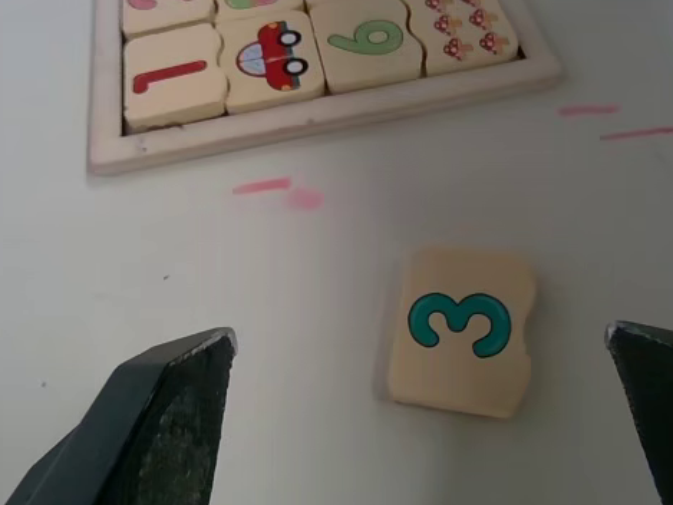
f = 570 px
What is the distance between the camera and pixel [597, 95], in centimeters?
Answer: 16 centimeters.
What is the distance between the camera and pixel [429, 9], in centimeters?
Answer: 17 centimeters.
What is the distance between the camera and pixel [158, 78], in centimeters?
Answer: 16 centimeters.
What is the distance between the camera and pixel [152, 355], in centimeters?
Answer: 8 centimeters.
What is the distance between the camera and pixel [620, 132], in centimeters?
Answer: 15 centimeters.
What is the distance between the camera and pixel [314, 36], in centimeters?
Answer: 17 centimeters.
